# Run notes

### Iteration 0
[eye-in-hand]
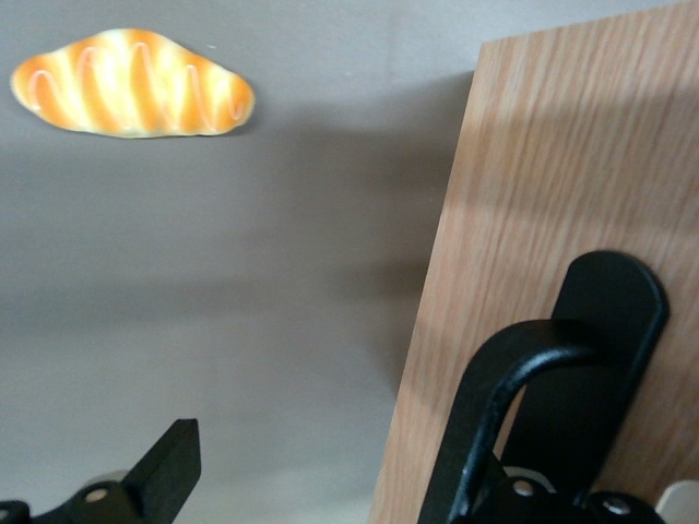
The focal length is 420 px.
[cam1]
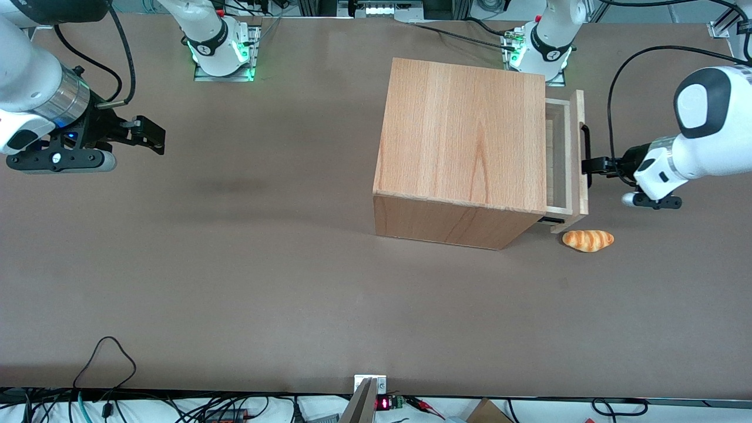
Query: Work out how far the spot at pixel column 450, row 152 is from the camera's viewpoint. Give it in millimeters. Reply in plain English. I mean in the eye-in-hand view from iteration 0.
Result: About 361 millimeters from the camera.

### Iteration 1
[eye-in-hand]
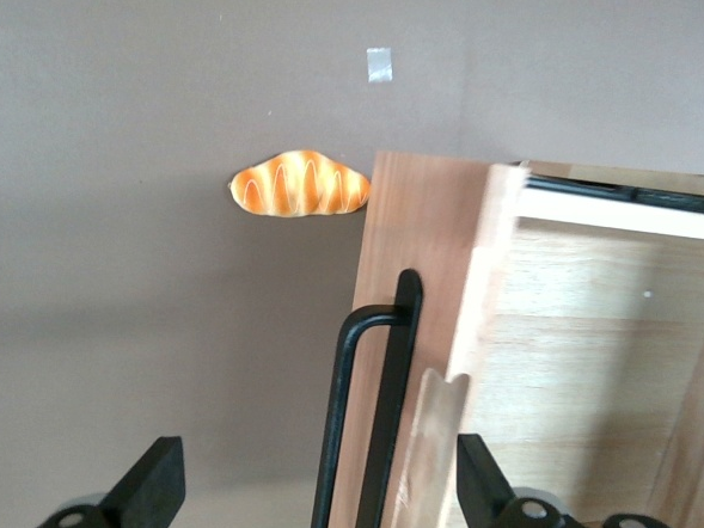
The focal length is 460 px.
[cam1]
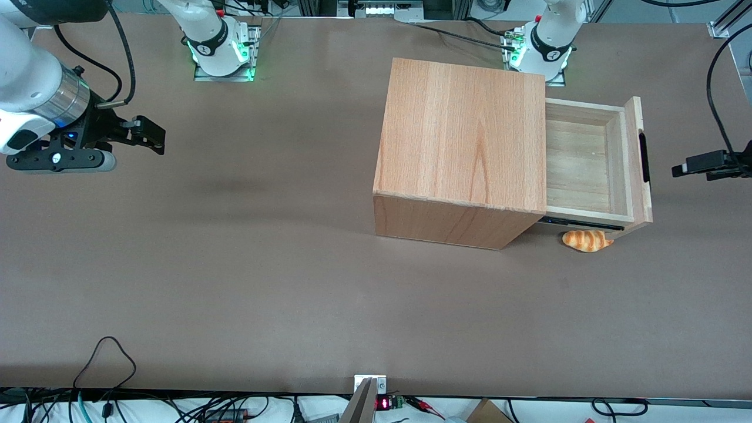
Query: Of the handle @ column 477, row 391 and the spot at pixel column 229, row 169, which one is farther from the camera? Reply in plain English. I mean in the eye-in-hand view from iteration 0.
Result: The spot at pixel column 229, row 169.
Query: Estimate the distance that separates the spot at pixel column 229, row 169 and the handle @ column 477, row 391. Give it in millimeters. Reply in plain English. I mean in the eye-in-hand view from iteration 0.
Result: Around 259 millimeters, point to point.
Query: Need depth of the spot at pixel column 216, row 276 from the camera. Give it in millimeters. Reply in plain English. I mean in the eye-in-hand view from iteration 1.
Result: The spot at pixel column 216, row 276 sits about 472 millimeters away.
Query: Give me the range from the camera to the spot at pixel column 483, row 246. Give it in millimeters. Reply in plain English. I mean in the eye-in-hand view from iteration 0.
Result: 184 millimeters.
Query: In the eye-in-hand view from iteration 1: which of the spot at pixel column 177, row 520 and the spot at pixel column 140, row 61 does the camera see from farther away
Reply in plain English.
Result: The more distant is the spot at pixel column 177, row 520.
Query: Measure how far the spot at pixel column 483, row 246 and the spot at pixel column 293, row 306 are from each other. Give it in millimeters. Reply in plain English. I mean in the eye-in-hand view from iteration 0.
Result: approx 224 millimeters
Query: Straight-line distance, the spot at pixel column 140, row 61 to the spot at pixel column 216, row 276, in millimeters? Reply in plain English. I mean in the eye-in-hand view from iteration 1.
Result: I get 207 millimeters.
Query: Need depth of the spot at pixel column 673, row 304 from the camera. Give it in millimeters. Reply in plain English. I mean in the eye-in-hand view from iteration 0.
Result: 106 millimeters or so.
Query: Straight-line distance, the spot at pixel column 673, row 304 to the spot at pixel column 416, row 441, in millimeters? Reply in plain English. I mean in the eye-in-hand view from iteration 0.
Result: Somewhere around 154 millimeters.
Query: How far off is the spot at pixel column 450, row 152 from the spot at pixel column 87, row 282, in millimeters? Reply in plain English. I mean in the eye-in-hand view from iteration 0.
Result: approx 309 millimeters
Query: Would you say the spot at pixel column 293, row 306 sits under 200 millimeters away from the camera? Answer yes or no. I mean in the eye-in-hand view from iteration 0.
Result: no
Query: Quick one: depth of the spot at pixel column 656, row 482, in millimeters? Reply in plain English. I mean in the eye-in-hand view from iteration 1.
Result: Estimated at 404 millimeters.
